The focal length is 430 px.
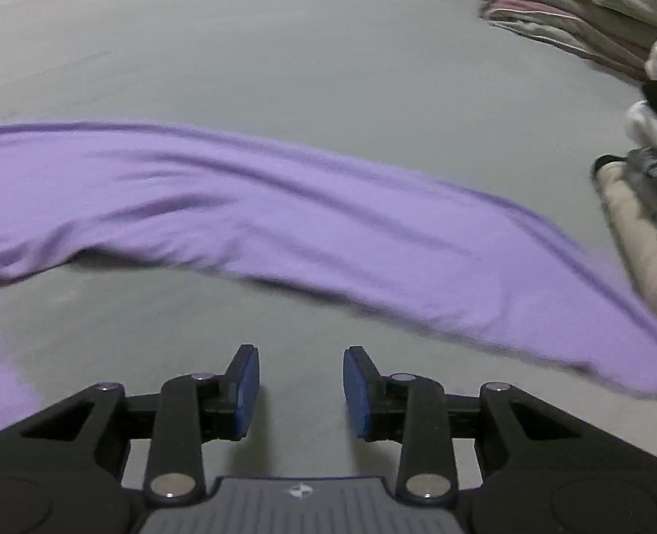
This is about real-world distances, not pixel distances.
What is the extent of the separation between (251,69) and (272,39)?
101mm

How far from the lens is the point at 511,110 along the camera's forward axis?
0.405 meters

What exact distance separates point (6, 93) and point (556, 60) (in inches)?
30.62

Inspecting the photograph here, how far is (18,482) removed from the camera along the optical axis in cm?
4.6

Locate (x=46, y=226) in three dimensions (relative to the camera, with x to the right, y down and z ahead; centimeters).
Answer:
(-16.6, -2.3, 21.8)

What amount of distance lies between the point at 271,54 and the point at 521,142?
27.8cm

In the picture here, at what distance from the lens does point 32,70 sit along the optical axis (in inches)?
15.60

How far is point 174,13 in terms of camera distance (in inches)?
21.24

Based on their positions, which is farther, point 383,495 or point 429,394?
point 429,394

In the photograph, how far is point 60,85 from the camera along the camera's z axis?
1.198ft

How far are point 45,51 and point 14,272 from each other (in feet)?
1.387

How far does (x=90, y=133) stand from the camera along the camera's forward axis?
30.5cm

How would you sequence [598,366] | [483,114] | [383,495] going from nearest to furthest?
[383,495] < [598,366] < [483,114]

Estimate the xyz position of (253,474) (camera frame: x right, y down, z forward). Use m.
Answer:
(-0.028, 0.081, 0.155)

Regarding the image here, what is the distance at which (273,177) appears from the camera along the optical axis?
11.01 inches

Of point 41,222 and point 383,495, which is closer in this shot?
point 383,495

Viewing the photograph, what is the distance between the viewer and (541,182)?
31.8cm

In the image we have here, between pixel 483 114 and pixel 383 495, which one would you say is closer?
pixel 383 495

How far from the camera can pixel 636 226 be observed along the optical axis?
0.256 metres

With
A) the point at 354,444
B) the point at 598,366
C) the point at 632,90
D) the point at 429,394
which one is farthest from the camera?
the point at 632,90

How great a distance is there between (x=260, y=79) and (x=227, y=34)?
15.1 cm

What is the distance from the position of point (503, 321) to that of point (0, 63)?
25.40 inches

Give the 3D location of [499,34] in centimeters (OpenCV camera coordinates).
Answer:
(30.1, -39.4, 62.8)
